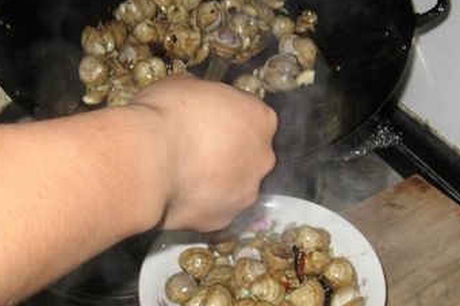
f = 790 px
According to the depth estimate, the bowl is 74 centimetres from the camera.
